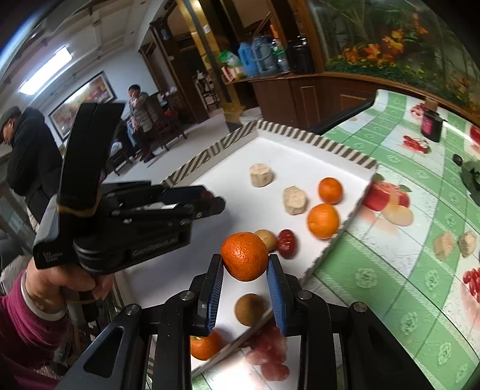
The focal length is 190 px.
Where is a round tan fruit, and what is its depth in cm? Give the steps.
Location: (272, 241)
Edges: (261, 229), (275, 248)
Size in the image = √((275 − 261)² + (248 − 229)²) = 24 px
True size ≈ 2.3 cm
Depth = focal length × true size / size in the image = 190 × 2.3 / 24 = 18.2 cm
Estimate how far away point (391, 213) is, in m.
0.165
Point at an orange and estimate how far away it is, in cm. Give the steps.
Location: (244, 252)
Edges: (237, 232), (253, 280)
Size in the image = √((253 − 237)² + (280 − 232)²) = 51 px
True size ≈ 3.2 cm
Depth = focal length × true size / size in the image = 190 × 3.2 / 51 = 11.9 cm
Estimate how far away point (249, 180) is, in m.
0.260
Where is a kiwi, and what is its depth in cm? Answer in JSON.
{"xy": [250, 306], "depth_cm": 13.3}
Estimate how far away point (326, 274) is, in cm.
15.3
